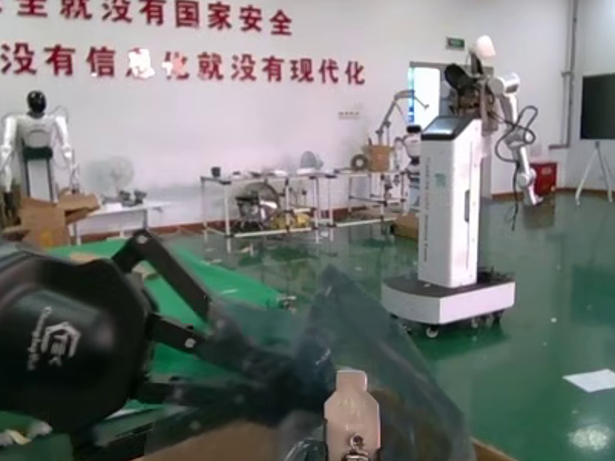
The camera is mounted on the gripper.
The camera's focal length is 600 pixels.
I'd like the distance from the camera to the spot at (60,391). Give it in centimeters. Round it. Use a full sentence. The distance from the camera to the spot at (60,391) is 26 cm.
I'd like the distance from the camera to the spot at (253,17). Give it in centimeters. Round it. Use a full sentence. The distance from the camera to the spot at (253,17) is 656 cm.
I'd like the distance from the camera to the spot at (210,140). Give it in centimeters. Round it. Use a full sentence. The distance from the camera to the spot at (210,140) is 653 cm.
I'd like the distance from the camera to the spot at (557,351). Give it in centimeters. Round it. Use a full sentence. The distance from the camera to the spot at (557,351) is 297 cm.
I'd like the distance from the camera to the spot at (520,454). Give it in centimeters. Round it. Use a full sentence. The distance from the camera to the spot at (520,454) is 208 cm.
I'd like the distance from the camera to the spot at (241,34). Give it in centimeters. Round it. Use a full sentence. The distance from the camera to the spot at (241,34) is 653 cm.
